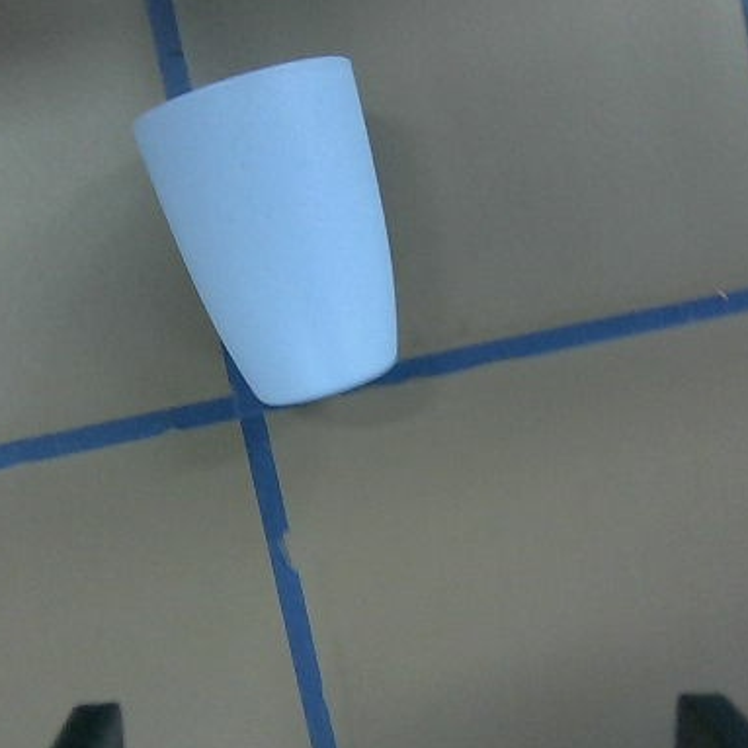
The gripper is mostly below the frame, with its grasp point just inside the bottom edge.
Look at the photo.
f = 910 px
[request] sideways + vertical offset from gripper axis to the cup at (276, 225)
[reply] left by 2.9 centimeters and up by 9.7 centimeters
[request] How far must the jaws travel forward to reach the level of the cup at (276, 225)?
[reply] around 14.0 centimeters
